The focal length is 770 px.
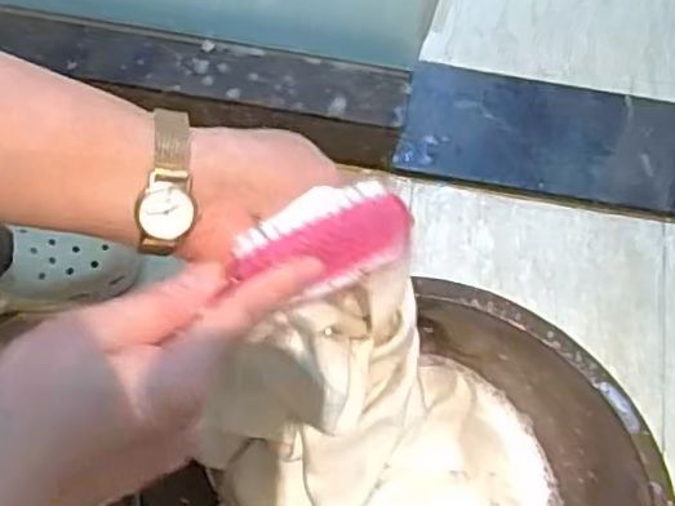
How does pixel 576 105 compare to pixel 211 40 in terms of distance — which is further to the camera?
pixel 576 105

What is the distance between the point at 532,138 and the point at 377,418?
563 millimetres

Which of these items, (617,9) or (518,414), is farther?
(617,9)

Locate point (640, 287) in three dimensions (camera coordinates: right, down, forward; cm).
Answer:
(33.9, 3.8, 86.6)

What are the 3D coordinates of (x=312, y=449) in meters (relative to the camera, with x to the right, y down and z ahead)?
(-0.014, 0.112, 0.439)

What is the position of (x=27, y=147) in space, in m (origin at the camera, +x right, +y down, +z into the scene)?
(-0.121, -0.041, 0.297)

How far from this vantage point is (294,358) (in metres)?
0.359

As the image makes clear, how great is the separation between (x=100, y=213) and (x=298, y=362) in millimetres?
114

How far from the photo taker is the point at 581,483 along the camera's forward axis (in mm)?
486

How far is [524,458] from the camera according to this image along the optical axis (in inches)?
21.08

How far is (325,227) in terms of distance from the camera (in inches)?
13.09

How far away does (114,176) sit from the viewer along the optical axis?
0.314 metres

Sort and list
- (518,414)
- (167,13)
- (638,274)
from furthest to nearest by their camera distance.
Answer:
1. (638,274)
2. (167,13)
3. (518,414)

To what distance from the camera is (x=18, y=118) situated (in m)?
0.294

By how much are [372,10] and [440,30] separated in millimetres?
190

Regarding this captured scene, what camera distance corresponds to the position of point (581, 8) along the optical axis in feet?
3.105

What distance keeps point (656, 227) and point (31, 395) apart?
0.778 meters

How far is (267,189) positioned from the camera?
333 mm

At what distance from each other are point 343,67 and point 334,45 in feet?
0.092

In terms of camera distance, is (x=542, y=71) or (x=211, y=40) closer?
(x=211, y=40)

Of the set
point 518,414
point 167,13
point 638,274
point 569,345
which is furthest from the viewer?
point 638,274

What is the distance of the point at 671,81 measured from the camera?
0.924 metres

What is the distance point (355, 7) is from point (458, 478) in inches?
17.69
